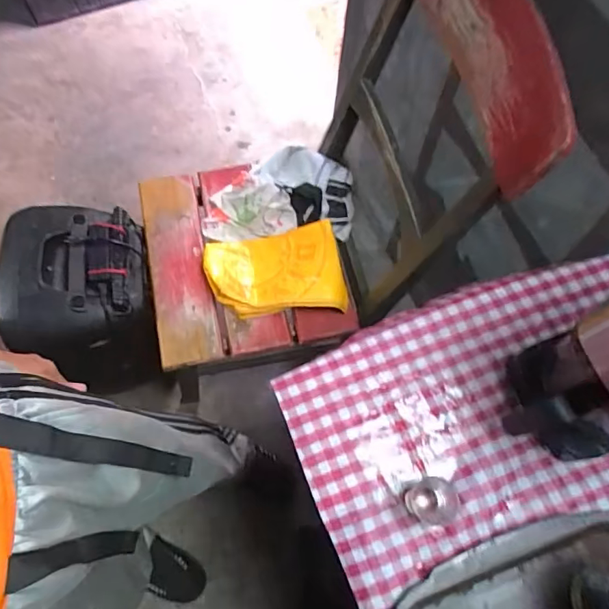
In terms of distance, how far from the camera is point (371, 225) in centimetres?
133.7

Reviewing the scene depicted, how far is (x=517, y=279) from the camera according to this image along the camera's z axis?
667 millimetres

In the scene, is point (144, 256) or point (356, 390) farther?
point (144, 256)

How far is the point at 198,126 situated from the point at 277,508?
3.746 ft

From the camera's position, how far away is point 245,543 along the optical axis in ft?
3.79

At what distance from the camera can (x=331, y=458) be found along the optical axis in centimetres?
57.3

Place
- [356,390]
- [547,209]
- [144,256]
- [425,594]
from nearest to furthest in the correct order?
[425,594], [356,390], [547,209], [144,256]

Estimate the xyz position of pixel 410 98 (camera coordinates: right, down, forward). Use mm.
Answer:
(205, -404, 995)

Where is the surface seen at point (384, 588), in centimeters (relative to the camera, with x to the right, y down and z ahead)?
(8.3, 29.7, 52.3)

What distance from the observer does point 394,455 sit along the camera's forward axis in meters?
0.58

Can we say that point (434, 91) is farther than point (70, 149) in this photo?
No

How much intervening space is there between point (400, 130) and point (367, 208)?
290mm

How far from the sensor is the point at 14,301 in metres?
0.84

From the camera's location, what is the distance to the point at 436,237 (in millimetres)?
709

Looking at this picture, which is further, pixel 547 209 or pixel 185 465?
pixel 547 209

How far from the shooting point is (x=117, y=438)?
0.49m

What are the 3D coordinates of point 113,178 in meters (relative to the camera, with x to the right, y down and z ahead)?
(-0.585, -0.385, 1.462)

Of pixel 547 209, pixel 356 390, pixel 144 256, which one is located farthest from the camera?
pixel 144 256

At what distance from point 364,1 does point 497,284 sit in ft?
2.22

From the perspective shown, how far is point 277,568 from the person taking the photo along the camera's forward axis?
1146mm

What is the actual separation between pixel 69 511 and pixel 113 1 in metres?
1.86

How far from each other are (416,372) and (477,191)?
237 mm

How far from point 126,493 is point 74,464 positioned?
91 mm
